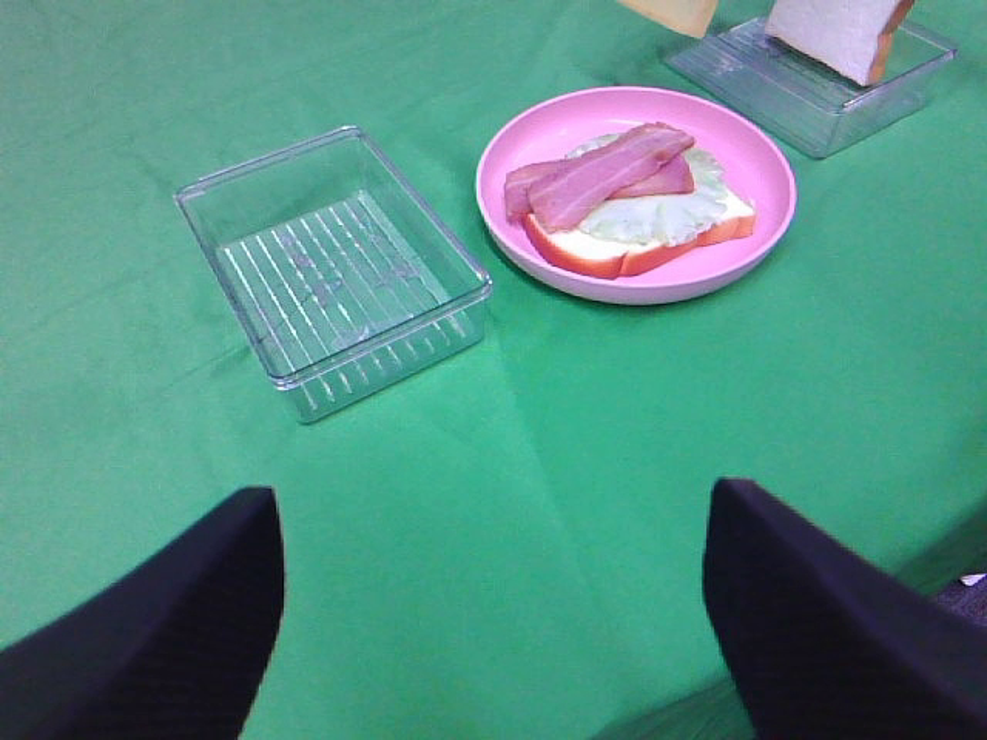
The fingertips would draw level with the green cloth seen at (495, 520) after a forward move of 227 mm.
